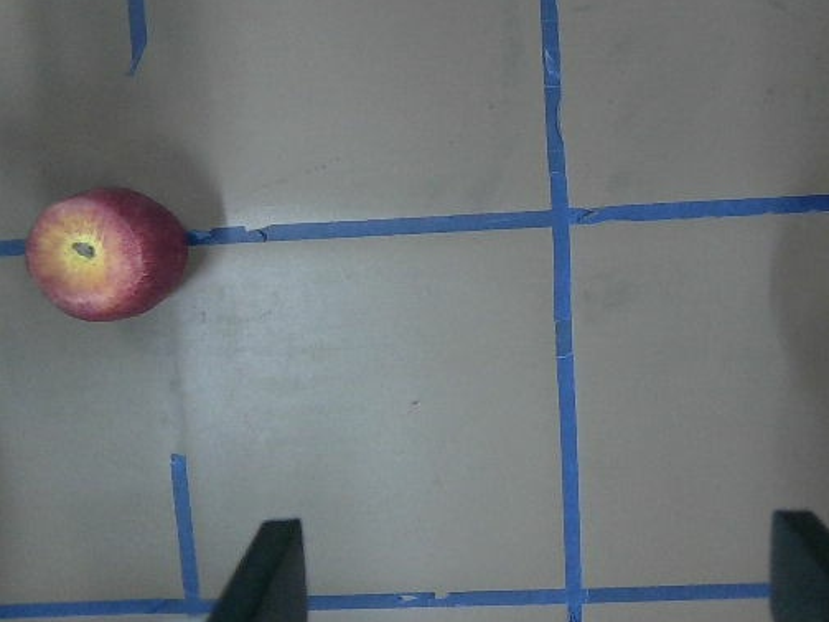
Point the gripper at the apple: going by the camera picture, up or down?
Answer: up
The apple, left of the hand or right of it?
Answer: left
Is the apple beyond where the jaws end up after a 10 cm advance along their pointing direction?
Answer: yes
